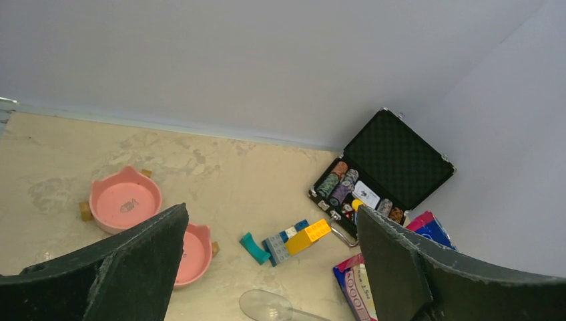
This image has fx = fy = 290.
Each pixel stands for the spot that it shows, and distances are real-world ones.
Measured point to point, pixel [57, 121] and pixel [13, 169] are 14.4 centimetres apart.
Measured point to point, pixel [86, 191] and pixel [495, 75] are 108.3 centimetres apart.
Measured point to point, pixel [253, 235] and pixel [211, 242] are 10.5 centimetres apart.
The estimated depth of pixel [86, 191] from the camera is 59.2 centimetres.
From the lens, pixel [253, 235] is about 70.1 centimetres away.
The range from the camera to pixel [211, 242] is 64.4 centimetres.
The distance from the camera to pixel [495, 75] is 81.1 centimetres.
